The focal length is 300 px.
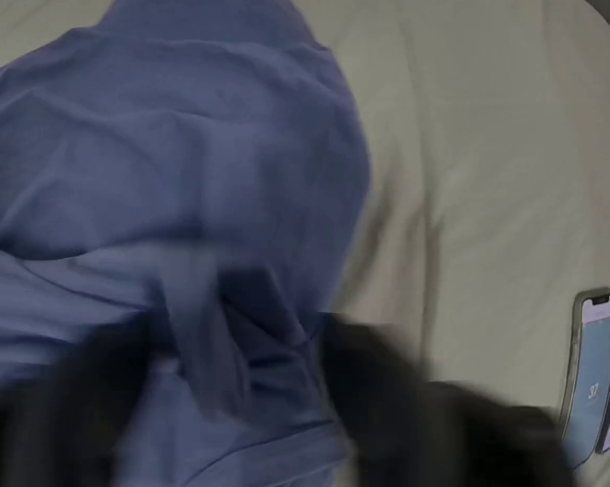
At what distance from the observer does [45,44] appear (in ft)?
0.593

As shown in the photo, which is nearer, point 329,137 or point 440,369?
point 440,369

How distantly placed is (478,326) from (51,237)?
11.21 inches

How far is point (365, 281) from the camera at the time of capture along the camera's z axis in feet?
0.509

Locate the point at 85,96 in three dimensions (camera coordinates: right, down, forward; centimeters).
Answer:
(-16.4, -10.9, 16.3)

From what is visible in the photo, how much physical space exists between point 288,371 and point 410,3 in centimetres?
32.3

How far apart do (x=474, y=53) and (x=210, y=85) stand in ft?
0.749

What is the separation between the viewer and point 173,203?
0.541 feet

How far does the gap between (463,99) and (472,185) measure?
0.070m

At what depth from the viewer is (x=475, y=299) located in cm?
15.7

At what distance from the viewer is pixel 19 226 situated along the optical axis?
158mm

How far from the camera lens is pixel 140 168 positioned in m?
0.178

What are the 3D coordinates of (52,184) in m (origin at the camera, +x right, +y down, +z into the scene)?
(-0.195, -0.039, 0.172)

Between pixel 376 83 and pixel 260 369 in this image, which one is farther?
pixel 376 83

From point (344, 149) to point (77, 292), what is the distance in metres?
0.202

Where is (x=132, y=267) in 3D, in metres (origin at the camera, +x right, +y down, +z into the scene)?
(-0.108, 0.019, 0.168)

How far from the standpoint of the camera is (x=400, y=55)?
19.6cm

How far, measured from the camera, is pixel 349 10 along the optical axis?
0.209 m

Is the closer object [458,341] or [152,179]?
[458,341]

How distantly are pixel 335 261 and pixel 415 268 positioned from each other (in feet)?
0.145

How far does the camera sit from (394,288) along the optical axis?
15.5 cm
